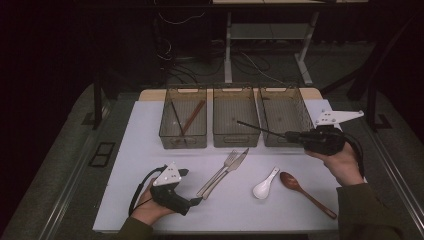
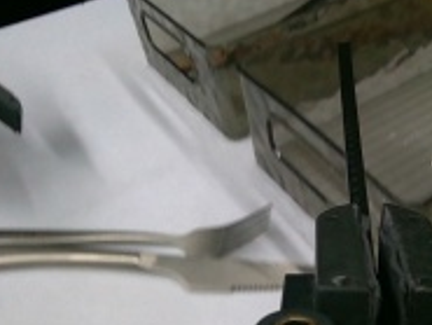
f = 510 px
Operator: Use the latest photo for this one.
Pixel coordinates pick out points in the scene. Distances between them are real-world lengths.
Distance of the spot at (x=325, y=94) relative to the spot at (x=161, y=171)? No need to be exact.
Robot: About 127mm.
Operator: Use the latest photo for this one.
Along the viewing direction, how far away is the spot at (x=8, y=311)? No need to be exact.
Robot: Looks like 307mm.
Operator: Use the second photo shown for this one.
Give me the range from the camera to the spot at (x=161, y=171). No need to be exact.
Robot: 370mm from the camera.
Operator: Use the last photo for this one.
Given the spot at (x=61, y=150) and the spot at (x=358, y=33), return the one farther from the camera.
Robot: The spot at (x=61, y=150), it's more distant.
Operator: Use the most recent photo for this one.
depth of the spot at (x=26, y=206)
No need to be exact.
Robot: Looks like 371mm.
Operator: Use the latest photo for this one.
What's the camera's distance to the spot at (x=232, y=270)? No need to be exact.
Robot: Approximately 289mm.
